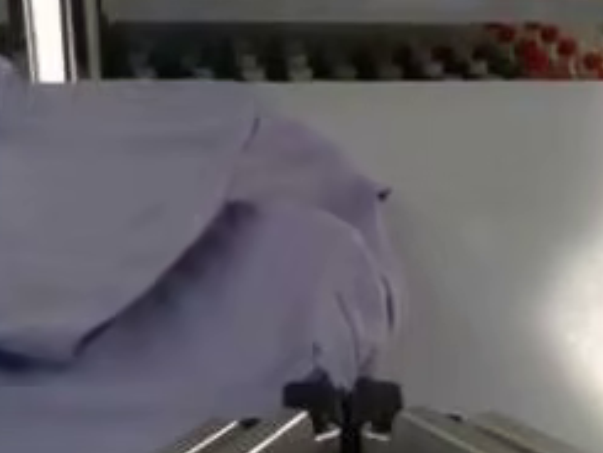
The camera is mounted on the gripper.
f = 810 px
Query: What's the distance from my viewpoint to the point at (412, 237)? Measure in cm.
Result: Approximately 35.7 centimetres.
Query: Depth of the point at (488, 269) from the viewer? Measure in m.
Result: Roughly 0.339 metres.
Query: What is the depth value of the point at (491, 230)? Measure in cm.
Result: 36.9 centimetres.
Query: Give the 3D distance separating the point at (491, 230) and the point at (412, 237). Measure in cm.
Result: They're about 4.0 centimetres apart.
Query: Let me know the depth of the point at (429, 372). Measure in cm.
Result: Roughly 27.7 centimetres.
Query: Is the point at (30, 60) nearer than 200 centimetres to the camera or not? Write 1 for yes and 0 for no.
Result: 1
